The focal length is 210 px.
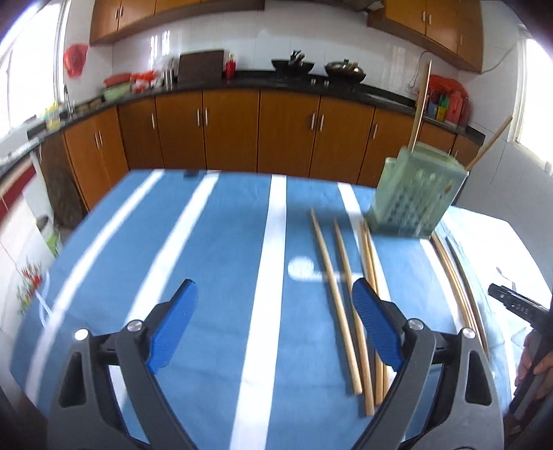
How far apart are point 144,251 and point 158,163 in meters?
1.544

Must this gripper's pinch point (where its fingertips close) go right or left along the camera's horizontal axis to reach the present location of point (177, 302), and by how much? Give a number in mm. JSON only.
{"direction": "left", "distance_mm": 45}

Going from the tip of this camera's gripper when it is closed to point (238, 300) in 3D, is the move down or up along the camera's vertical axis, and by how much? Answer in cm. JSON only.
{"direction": "down", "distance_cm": 4.4}

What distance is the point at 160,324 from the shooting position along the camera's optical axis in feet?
0.227

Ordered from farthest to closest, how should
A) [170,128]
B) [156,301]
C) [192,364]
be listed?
[170,128]
[156,301]
[192,364]

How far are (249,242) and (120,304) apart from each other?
18.3 centimetres

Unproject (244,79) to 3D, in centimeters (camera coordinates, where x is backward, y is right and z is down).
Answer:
(-133.7, -24.1, -112.6)

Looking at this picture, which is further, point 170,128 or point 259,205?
point 170,128

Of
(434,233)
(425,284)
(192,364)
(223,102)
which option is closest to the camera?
(192,364)

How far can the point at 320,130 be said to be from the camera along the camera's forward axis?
128.4 cm

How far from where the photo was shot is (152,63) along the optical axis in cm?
132.1

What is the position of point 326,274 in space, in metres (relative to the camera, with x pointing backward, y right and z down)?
(-0.247, 0.060, 0.058)

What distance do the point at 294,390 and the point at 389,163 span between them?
0.982ft

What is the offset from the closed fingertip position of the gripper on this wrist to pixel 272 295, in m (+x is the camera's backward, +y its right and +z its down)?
(-0.090, -0.003, 0.039)

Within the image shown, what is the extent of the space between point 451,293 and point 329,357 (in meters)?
0.217

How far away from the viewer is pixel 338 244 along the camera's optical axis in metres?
0.286

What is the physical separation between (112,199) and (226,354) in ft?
1.188

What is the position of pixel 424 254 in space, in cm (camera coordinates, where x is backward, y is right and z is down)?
(-28.2, 24.2, 4.6)

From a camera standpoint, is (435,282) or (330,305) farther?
(435,282)

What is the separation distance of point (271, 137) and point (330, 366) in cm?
137.9

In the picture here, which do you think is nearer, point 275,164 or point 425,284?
point 425,284

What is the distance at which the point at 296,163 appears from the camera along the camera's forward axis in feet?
4.782

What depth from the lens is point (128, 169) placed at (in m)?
1.488

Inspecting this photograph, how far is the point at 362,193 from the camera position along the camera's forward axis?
39.9 centimetres

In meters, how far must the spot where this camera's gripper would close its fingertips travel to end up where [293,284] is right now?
0.110

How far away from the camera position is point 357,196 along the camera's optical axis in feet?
1.274

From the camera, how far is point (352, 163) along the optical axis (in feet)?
4.681
